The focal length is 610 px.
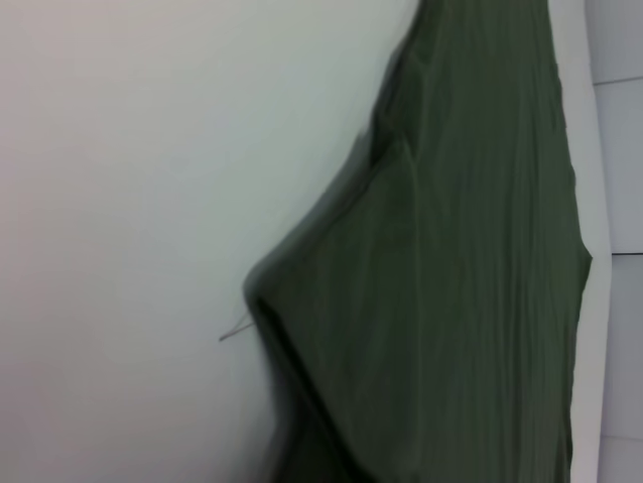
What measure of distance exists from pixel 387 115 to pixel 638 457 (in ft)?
2.853

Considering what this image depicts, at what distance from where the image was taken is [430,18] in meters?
0.303

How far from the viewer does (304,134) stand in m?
0.195

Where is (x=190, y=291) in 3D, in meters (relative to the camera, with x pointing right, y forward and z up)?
(-0.031, 0.146, -0.012)

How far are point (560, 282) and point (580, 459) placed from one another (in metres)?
0.254

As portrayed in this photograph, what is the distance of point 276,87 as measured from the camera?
181 mm

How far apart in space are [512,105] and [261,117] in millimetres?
328

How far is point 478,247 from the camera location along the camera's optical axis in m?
0.361

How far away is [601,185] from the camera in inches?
39.82

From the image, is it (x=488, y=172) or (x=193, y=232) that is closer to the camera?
(x=193, y=232)

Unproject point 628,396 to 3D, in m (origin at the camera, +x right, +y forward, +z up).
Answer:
(0.481, 0.976, -0.244)

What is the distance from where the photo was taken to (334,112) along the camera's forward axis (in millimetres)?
212

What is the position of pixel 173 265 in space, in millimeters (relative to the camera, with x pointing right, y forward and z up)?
(-34, 141, -6)

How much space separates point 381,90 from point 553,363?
421 millimetres

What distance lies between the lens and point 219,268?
15.6 cm

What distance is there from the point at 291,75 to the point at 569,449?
54.9 cm

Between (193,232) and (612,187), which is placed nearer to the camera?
(193,232)

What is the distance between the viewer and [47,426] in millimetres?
112

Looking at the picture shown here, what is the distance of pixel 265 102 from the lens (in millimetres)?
176

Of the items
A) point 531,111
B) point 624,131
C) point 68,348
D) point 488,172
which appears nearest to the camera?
point 68,348

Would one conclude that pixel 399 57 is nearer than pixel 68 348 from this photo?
No

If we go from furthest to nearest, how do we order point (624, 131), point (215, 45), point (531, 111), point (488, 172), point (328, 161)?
point (624, 131), point (531, 111), point (488, 172), point (328, 161), point (215, 45)
